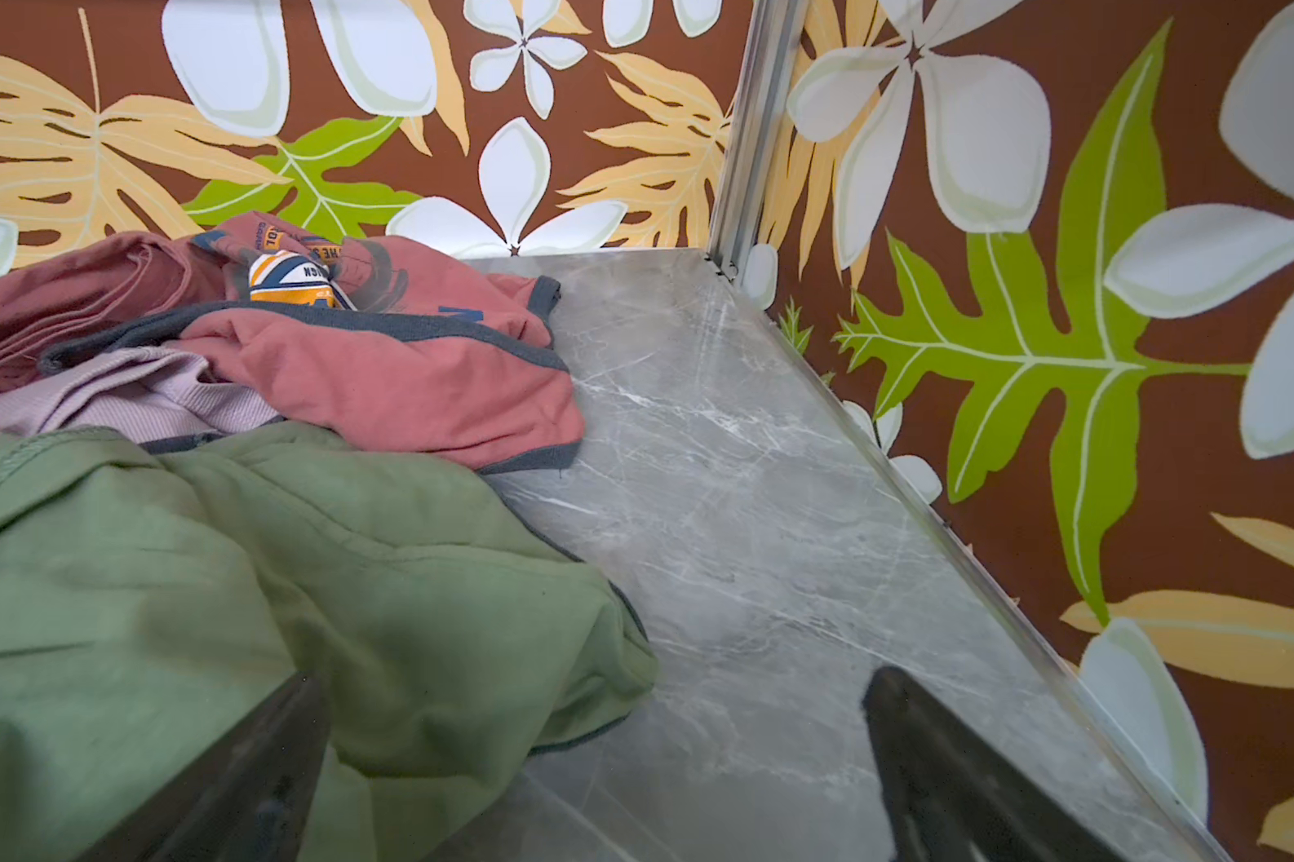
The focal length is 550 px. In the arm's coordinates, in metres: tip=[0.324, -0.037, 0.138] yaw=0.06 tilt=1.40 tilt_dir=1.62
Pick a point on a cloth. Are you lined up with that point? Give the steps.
Cloth: pixel (146, 394)
Spot straight below the gripper: below the picture
Gap right in the picture: about -0.198 m
Gap up in the picture: about 0.156 m
Picture right, in the arm's axes = (cos(yaw), sin(yaw)) = (cos(0.06), sin(0.06)) = (0.998, 0.060)
Picture up, in the arm's axes = (-sin(yaw), cos(yaw)) = (-0.060, 0.998)
Move = gap right * picture right + gap up * picture up = -0.198 * (0.998, 0.060) + 0.156 * (-0.060, 0.998) = (-0.207, 0.144) m
Target = tip + move = (0.324, -0.037) + (-0.207, 0.144) = (0.117, 0.107) m
Distance to move = sqrt((-0.207)^2 + 0.144^2) = 0.252 m
Lined up (within 0.02 m)? 0.252 >= 0.02, so no
